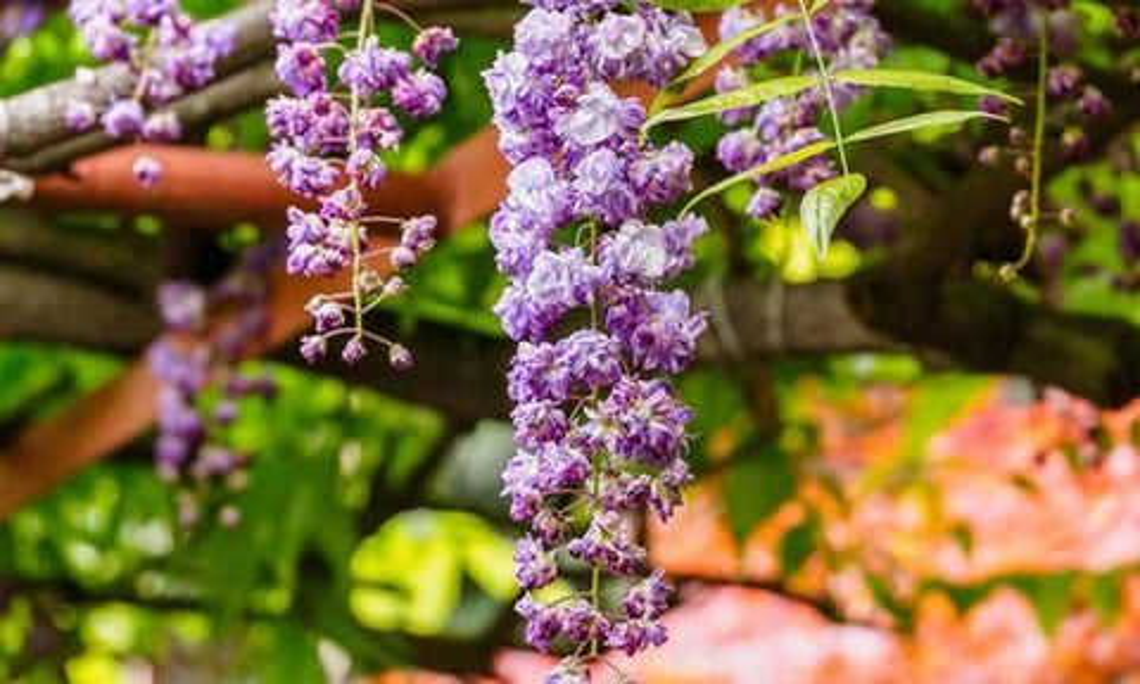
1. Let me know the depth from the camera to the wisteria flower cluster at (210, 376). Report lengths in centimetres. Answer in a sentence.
The z-distance from the camera to the wisteria flower cluster at (210, 376) is 173.1 centimetres.
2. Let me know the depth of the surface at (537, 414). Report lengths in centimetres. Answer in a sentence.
The z-distance from the camera to the surface at (537, 414) is 93.6 centimetres.
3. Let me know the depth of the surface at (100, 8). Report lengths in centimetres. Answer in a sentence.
The z-distance from the camera to the surface at (100, 8) is 118.0 centimetres.
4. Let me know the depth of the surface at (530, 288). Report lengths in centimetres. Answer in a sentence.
The z-distance from the camera to the surface at (530, 288) is 93.1 centimetres.
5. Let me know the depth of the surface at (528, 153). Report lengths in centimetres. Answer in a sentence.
The z-distance from the camera to the surface at (528, 153) is 94.9 centimetres.
